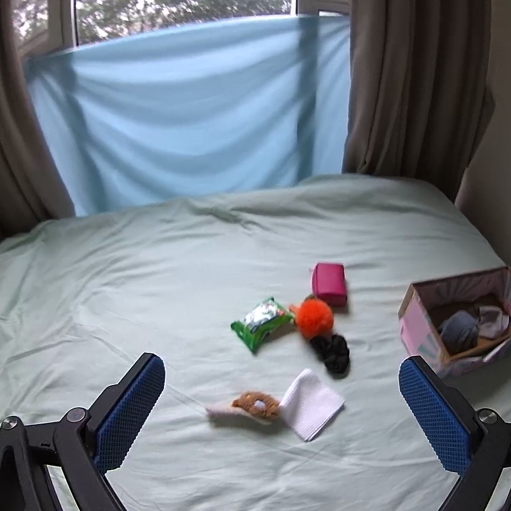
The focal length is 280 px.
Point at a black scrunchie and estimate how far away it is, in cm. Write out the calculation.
Location: (330, 351)
Edges: (321, 362), (347, 345)
Size in pixels = √((347 - 321)² + (362 - 345)²) = 31 px
True size ≈ 5.7 cm
Distance from the camera = focal length · true size / size in pixels = 280 · 5.7 / 31 = 51.5 cm
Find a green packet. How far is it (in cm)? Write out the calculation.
Location: (262, 324)
Edges: (241, 340), (282, 305)
Size in pixels = √((282 - 241)² + (340 - 305)²) = 54 px
True size ≈ 10.7 cm
Distance from the camera = focal length · true size / size in pixels = 280 · 10.7 / 54 = 55.5 cm
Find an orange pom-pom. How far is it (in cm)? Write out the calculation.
Location: (315, 317)
Edges: (308, 298), (318, 336)
Size in pixels = √((318 - 308)² + (336 - 298)²) = 39 px
True size ≈ 7.4 cm
Distance from the camera = focal length · true size / size in pixels = 280 · 7.4 / 39 = 53.1 cm
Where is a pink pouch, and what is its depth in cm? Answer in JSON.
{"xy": [329, 282], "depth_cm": 58.7}
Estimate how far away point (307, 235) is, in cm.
75.2
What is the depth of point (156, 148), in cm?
93.7
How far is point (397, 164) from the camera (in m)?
0.964
